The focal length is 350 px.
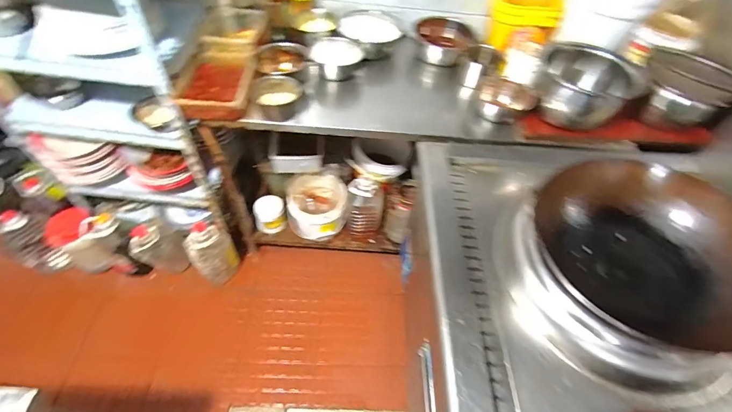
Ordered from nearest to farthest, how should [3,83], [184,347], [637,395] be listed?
[637,395], [3,83], [184,347]

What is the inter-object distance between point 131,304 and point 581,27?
2145mm

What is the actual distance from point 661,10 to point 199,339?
6.854 feet

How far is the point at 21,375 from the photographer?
4.324 ft

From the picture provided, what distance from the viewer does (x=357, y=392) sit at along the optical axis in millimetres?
1356

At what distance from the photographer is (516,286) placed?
811 mm

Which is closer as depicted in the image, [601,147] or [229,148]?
[601,147]

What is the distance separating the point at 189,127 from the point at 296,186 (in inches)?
19.19

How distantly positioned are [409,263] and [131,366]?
1204 millimetres

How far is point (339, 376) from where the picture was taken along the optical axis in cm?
139.2

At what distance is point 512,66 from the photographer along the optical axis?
114.2cm

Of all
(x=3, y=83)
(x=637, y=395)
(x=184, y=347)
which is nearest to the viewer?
(x=637, y=395)

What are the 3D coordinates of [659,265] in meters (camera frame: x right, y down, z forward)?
(0.658, 0.133, 0.779)

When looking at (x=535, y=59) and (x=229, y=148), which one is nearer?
(x=535, y=59)

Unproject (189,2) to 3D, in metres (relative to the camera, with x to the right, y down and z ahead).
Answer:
(-0.550, -0.632, 1.082)

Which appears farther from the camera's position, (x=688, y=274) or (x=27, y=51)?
(x=27, y=51)

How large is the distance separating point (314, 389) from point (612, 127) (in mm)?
1439

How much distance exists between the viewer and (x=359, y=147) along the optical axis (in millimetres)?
1528

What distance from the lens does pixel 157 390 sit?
133.9 cm

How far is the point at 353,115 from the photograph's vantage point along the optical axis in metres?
1.435

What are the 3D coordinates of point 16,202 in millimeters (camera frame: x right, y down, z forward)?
(-1540, -15, 1530)

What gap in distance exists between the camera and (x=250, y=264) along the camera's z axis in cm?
163.5

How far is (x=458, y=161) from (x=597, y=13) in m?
0.739
